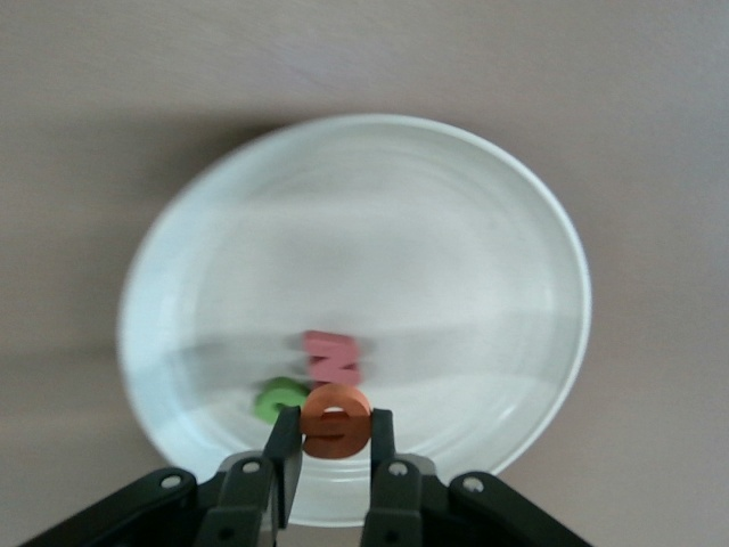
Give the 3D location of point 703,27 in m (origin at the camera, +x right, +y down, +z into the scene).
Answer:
(0.138, -0.102, 0.180)

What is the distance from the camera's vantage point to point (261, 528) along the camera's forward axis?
0.092 meters

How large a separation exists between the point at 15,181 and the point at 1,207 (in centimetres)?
1.2

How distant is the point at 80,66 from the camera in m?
0.155

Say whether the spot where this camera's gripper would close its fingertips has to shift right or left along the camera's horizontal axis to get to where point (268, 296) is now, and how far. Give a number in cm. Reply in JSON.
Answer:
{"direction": "left", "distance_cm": 3.3}

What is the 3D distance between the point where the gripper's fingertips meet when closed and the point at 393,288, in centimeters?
6.9

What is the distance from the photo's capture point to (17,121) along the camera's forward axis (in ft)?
0.522

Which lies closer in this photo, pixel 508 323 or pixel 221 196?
pixel 221 196

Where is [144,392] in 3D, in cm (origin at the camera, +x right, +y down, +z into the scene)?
(-9.2, 4.8, 18.0)

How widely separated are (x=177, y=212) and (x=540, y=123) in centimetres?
15.0

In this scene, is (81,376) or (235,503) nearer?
(235,503)

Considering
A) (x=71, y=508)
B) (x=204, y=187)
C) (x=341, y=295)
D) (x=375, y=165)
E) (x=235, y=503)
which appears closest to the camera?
(x=235, y=503)

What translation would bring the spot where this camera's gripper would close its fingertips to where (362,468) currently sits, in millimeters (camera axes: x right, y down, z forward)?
(8, 43, 68)

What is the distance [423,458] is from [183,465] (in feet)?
0.375

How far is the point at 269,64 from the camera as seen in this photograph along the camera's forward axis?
164 millimetres

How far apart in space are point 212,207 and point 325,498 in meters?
0.159

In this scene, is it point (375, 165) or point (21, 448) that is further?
point (21, 448)

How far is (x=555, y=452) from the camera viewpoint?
261mm

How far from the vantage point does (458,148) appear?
0.166 metres

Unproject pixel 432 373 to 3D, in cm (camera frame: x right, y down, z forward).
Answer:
(3.2, 4.9, 22.1)

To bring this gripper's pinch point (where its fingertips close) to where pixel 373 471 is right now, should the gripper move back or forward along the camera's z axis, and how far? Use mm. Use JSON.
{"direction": "back", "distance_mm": 42}

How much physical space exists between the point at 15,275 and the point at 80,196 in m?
0.045

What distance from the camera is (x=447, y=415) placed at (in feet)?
0.754

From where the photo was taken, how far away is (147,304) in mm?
169

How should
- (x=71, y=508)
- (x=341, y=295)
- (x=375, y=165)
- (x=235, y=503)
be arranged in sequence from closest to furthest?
(x=235, y=503) < (x=375, y=165) < (x=341, y=295) < (x=71, y=508)

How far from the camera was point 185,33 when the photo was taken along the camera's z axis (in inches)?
6.14
